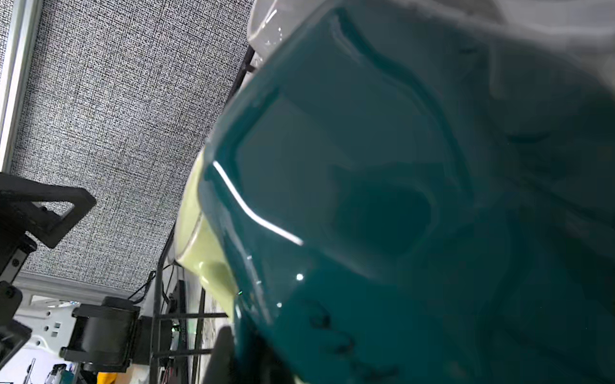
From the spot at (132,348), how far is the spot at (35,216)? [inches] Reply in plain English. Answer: The distance separating the spot at (132,348) and the spot at (35,216) is roughly 12.8 in.
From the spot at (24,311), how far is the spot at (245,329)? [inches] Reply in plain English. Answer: The distance separating the spot at (24,311) and the spot at (245,329) is roughly 19.9 in.
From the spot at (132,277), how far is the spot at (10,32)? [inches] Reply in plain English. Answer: The distance separating the spot at (132,277) and the spot at (10,32) is roughly 22.4 in.
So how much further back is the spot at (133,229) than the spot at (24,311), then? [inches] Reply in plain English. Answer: The spot at (133,229) is farther from the camera than the spot at (24,311) by 12.9 in.
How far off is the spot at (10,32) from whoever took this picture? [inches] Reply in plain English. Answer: Seen from the camera, the spot at (10,32) lies at a depth of 17.8 in.
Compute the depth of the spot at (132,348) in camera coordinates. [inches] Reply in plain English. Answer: The z-distance from the camera to the spot at (132,348) is 18.0 in.
